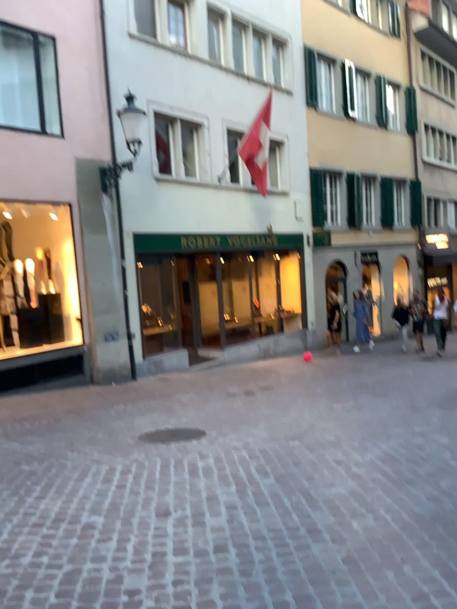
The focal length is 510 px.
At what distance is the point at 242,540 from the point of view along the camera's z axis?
9.04 feet

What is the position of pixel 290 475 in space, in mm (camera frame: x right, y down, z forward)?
(463, 1312, 3752)

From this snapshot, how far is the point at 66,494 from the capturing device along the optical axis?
3512 mm

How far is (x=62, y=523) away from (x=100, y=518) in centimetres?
22

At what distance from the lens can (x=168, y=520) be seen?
3.03 m

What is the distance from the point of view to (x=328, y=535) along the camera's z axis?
9.15ft

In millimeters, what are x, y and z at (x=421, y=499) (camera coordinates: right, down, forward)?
(1222, 1273, 3211)

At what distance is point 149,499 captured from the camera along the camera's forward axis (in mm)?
3375

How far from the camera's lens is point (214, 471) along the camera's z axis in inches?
154

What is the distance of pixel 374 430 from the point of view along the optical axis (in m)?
4.81

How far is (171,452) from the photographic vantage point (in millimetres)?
4449

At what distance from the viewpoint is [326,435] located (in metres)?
4.76

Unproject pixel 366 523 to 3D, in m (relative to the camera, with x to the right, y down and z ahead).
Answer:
(0.80, 1.29, 2.91)

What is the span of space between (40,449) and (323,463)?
253 cm
